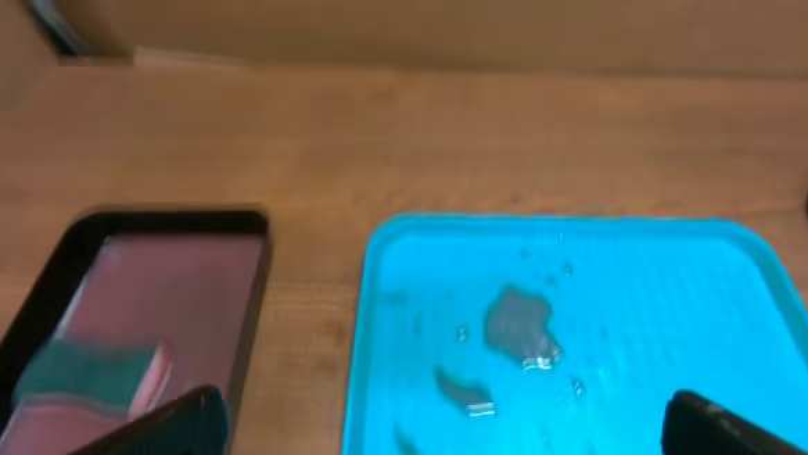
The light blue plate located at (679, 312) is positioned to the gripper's right.
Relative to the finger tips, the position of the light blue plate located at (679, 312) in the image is higher.
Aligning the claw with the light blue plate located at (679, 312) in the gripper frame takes 22.2 cm to the right and 16.6 cm down.
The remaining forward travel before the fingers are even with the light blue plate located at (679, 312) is 28.3 cm.
